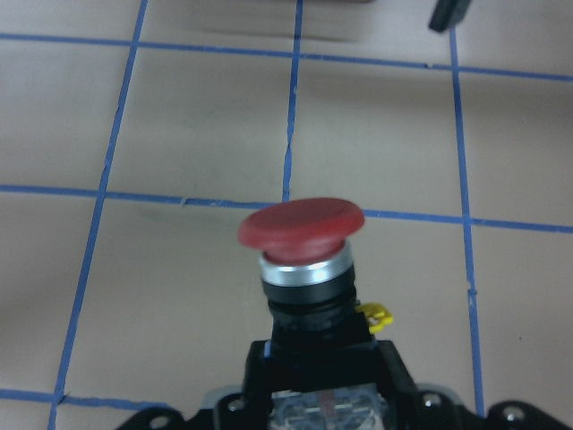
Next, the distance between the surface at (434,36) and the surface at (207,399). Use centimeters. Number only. 59.9
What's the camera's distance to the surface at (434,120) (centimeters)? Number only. 58.9
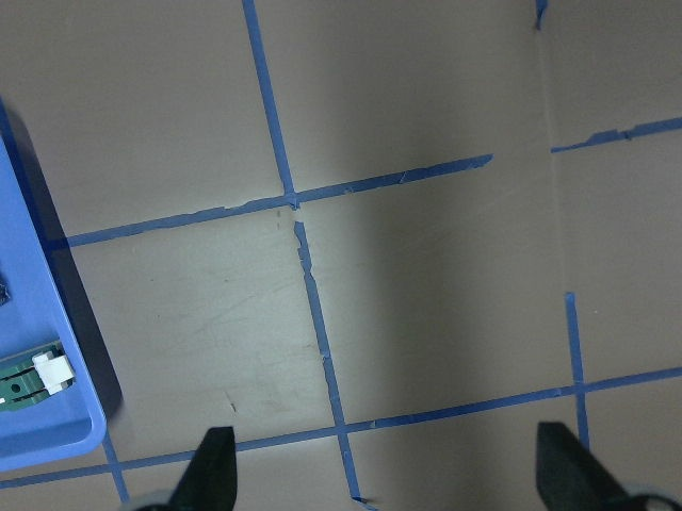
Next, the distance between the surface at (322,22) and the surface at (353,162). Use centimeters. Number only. 11.9
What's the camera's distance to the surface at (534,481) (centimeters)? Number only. 51.1
